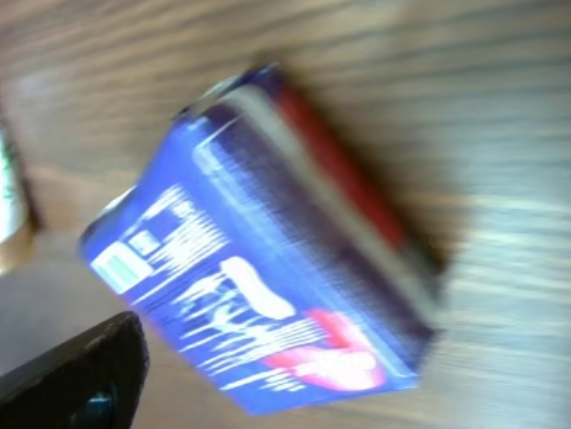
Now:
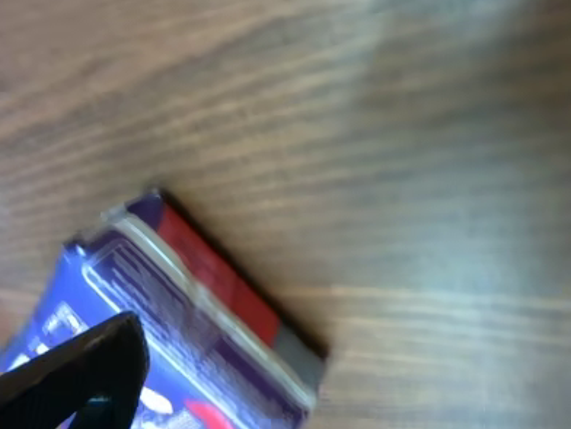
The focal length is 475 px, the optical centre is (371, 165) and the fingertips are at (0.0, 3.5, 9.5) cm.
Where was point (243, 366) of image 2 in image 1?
[375, 277]
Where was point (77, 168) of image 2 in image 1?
[170, 35]
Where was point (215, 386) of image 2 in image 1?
[344, 296]
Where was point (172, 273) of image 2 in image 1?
[296, 162]
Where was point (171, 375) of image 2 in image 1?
[295, 280]
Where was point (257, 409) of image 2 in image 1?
[389, 324]
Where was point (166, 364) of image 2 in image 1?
[291, 266]
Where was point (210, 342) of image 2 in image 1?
[338, 247]
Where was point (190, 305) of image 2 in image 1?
[313, 202]
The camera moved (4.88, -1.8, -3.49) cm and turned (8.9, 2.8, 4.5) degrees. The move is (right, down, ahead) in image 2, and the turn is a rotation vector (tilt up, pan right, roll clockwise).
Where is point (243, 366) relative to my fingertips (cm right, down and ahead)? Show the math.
Same point in image 1: (375, 277)
Lens distortion: small
Corrected for the turn = (375, 277) rotated by (-8.9, -2.8, -4.5) degrees = (364, 359)
Parallax in x = 364 - 243 = 121 px
Pixels from centre = 364 - 371 = -7 px
Depth = (focal length · move right - pixels from centre · move ahead) / parallax = (475 · 4.88 - (-7) · (-3.49)) / 121 = (2318 - 24.43) / 121 = 2293.57 / 121 = 19.0 cm
Right of the camera = (x - centre x) · depth / focal length = (243 - 371) · 19.0 / 475 = -5.1 cm
Down from the camera = (y - centre y) · depth / focal length = (366 - 165) · 19.0 / 475 = 8.0 cm
Offset = (right, down, depth) - fingertips = (-5.1, 8.0, 19.0) - (0.0, 3.5, 9.5) = (-5.1, 4.5, 9.5) cm
If I closed now, would that point be between the fingertips? no
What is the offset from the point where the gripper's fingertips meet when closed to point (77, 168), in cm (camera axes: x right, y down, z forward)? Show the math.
Same point in image 1: (170, 35)
Lens distortion: small
Corrected for the turn = (170, 35) rotated by (-8.9, -2.8, -4.5) degrees = (141, 126)
Parallax in x = 141 - 77 = 64 px
Pixels from centre = 141 - 371 = -230 px
Depth = (focal length · move right - pixels from centre · move ahead) / parallax = (475 · 4.88 - (-230) · (-3.49)) / 64 = (2318 - 802.7) / 64 = 1515.3 / 64 = 23.7 cm
Right of the camera ≈ -14.8 cm
Down from the camera ≈ 0.1 cm
Offset = (right, down, depth) - fingertips = (-14.8, 0.1, 23.7) - (0.0, 3.5, 9.5) = (-14.8, -3.4, 14.2) cm
If I closed now, would that point be between the fingertips? no
